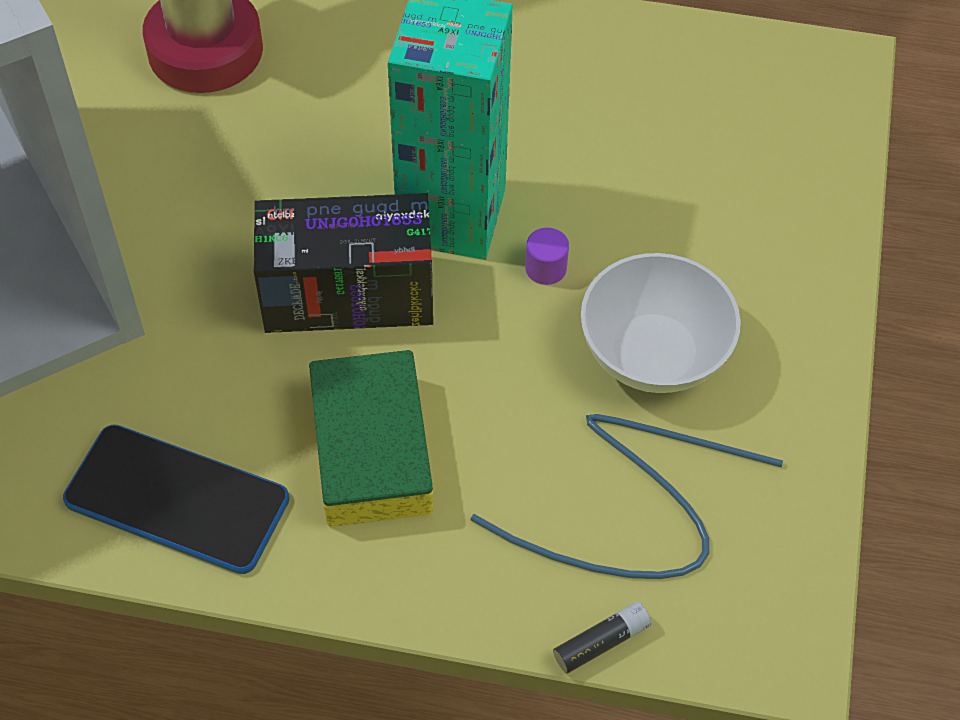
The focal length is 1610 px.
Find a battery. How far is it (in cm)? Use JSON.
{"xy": [602, 637], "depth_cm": 103.3}
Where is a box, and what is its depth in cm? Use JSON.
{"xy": [343, 262], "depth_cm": 111.7}
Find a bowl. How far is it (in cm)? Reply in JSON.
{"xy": [660, 322], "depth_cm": 118.2}
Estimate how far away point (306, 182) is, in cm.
125.4
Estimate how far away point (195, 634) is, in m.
1.712
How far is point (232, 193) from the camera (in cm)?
124.8
